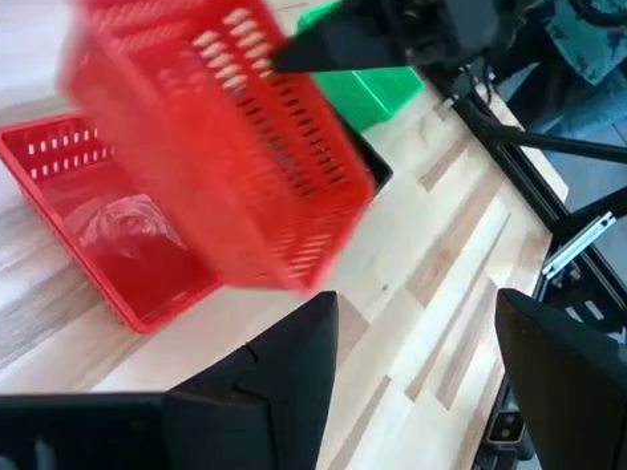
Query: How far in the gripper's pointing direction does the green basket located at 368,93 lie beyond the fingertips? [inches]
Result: Roughly 16.6 in.
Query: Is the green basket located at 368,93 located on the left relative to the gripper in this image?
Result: yes
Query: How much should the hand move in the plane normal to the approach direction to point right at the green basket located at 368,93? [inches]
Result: The sideways and vertical offset from the gripper's axis to the green basket located at 368,93 is 0.8 in to the left and 1.6 in up.
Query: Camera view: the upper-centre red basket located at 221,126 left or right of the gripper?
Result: From what I can see, left.
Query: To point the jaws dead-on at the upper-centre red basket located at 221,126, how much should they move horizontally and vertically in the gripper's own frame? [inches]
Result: To center the upper-centre red basket located at 221,126 on the tool axis, the gripper moves 4.3 in to the left and 1.1 in up.
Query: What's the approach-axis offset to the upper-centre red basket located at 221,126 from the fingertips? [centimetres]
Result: The upper-centre red basket located at 221,126 is 18.3 cm ahead.
